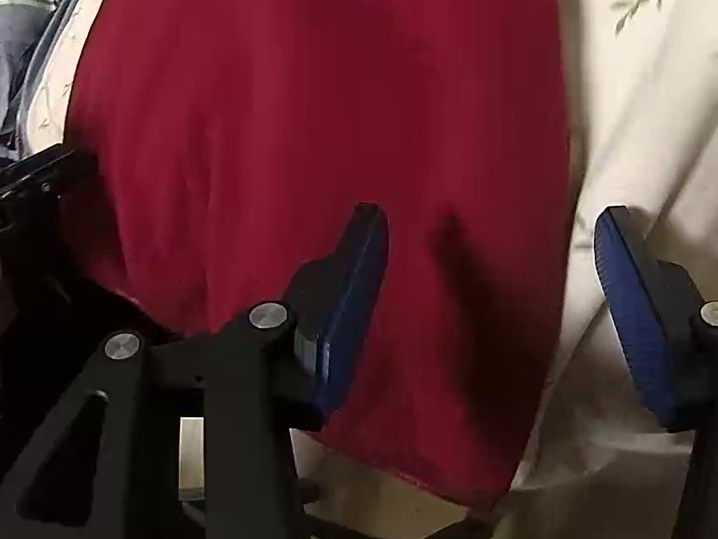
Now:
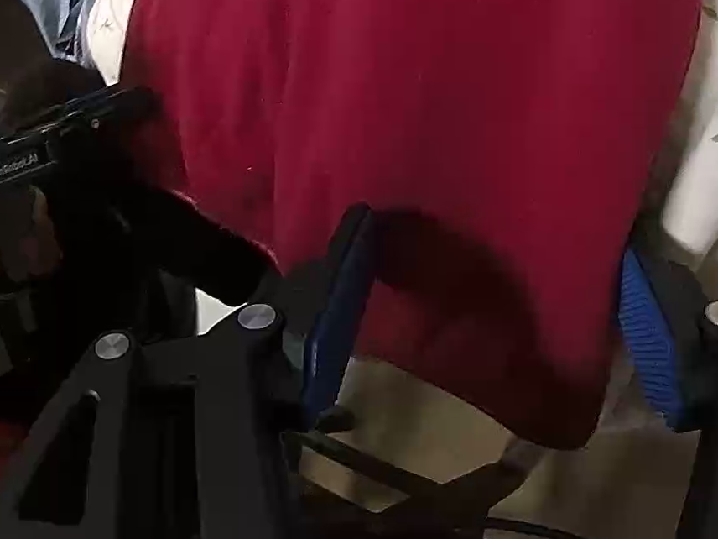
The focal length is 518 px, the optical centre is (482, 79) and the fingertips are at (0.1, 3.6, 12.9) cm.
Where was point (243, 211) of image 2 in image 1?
[185, 315]
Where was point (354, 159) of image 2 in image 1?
[275, 262]
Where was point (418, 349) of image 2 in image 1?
[349, 428]
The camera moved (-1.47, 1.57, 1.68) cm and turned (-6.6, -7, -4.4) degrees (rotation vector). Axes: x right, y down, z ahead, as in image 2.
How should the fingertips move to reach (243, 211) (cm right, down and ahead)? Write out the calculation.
Same point in image 1: (185, 315)
Lens distortion: too large to triangulate
Depth by eye ≈ 17.1 cm
Right of the camera ≈ -8.8 cm
Down from the camera ≈ 4.9 cm
From the fingertips = (right, down, depth) - fingertips = (-8.8, 4.9, 17.1) - (0.1, 3.6, 12.9) = (-8.9, 1.3, 4.2) cm
Would the fingertips close on that exact spot? no
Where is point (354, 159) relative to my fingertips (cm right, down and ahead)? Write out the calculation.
Same point in image 1: (275, 262)
Lens distortion: too large to triangulate
Depth by eye ≈ 13.1 cm
Right of the camera = (x - centre x) * depth / focal length = (354 - 482) * 13.1 / 518 = -3.2 cm
Down from the camera = (y - centre y) * depth / focal length = (159 - 79) * 13.1 / 518 = 2.0 cm
From the fingertips = (right, down, depth) - fingertips = (-3.2, 2.0, 13.1) - (0.1, 3.6, 12.9) = (-3.3, -1.6, 0.2) cm
Would the fingertips close on that exact spot? maybe
